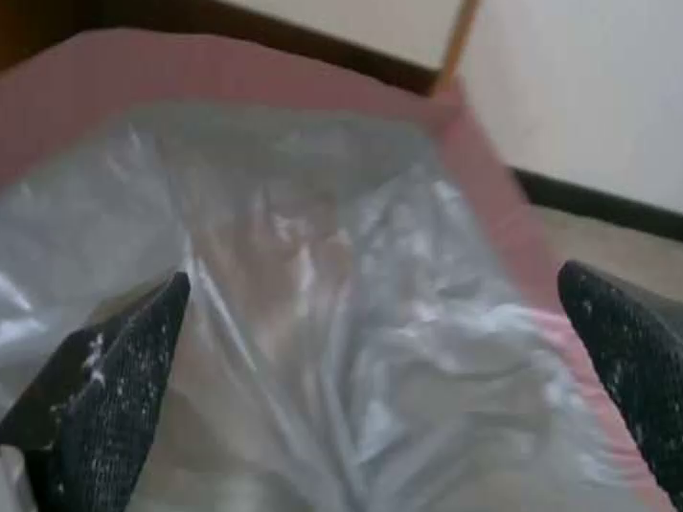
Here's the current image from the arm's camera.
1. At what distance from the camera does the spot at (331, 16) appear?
It's 37.9 cm away.
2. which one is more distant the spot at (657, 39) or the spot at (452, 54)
It would be the spot at (657, 39).
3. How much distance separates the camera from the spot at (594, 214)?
It's about 91.9 cm away.
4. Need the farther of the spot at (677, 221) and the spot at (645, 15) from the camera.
The spot at (677, 221), it's more distant.
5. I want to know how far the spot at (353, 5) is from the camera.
About 37.6 cm from the camera.
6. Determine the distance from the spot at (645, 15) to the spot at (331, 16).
~62.4 cm
